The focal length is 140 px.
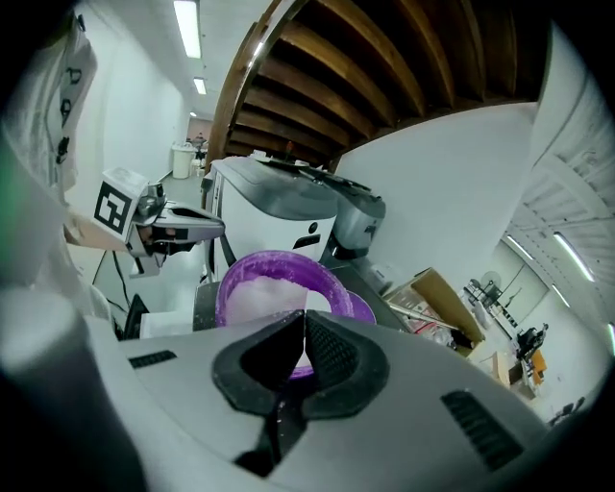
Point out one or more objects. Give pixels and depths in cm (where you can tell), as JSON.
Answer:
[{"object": "bowl", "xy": [258, 287], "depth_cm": 21.9}, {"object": "spoon", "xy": [310, 300]}]

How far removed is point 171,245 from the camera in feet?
0.60

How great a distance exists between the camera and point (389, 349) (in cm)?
5.2

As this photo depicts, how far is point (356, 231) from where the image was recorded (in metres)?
1.01

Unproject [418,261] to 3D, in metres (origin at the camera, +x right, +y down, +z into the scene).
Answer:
(1.011, 0.189, 1.118)

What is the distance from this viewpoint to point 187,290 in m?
1.00

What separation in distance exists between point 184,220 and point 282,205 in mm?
307

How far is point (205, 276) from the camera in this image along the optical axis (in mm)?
1060

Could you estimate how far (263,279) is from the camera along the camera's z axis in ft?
0.76

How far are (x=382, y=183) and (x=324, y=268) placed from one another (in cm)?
140.5

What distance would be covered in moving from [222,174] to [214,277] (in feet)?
1.79

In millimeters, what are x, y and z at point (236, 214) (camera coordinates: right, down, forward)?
(-242, -91, 474)

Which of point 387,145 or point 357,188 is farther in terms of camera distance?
point 387,145

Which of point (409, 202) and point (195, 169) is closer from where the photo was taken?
point (409, 202)

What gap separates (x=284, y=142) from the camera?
1509 mm

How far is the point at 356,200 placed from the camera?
3.032 feet

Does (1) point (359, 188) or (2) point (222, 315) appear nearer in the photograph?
(2) point (222, 315)

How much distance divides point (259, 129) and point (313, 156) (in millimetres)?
856
